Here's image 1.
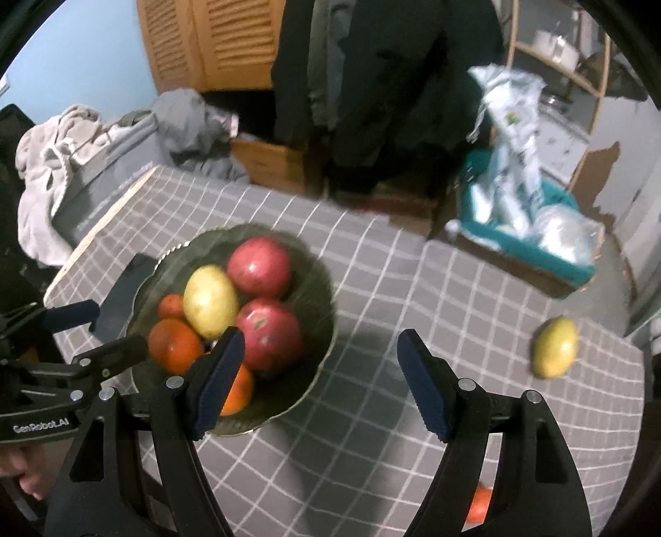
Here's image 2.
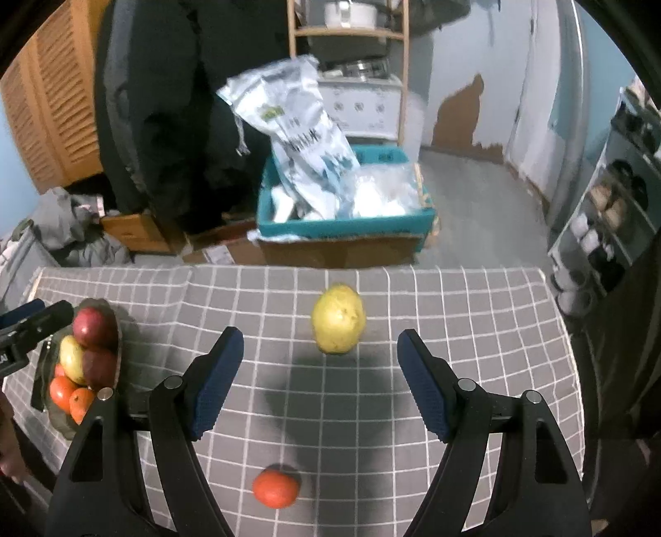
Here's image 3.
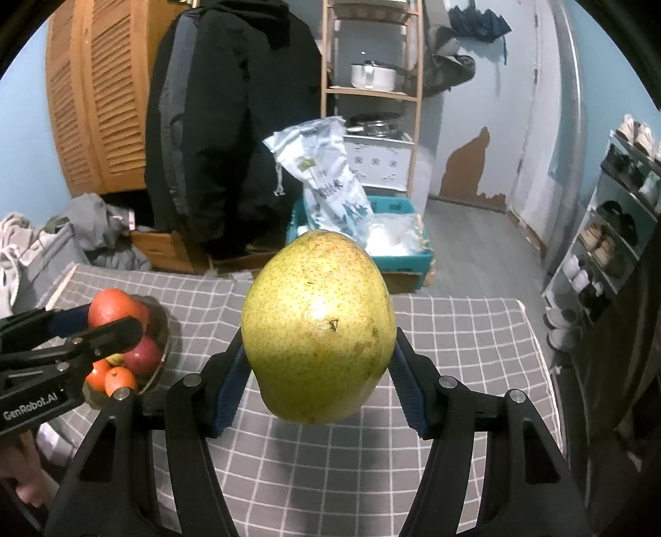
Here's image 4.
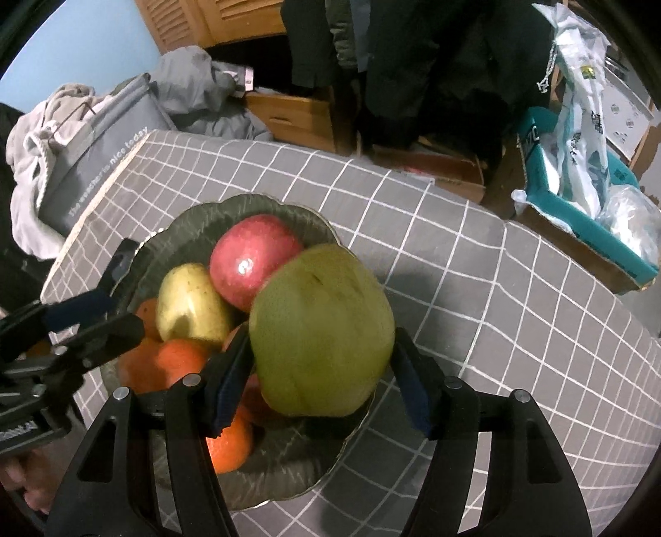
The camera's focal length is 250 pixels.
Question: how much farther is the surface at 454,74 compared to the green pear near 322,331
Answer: 237 mm.

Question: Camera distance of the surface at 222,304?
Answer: 163 mm.

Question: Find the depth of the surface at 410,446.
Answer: 125 mm.

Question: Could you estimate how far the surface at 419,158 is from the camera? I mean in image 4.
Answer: 555 mm.

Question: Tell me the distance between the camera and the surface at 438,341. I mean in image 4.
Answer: 156 mm.

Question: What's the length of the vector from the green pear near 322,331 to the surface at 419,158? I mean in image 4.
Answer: 611 mm.

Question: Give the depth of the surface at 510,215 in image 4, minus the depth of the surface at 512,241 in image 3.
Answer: -928 mm.

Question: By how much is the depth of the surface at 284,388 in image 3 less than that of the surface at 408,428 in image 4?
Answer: 53 mm.

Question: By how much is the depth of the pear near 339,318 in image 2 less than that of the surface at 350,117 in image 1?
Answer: 166 mm.

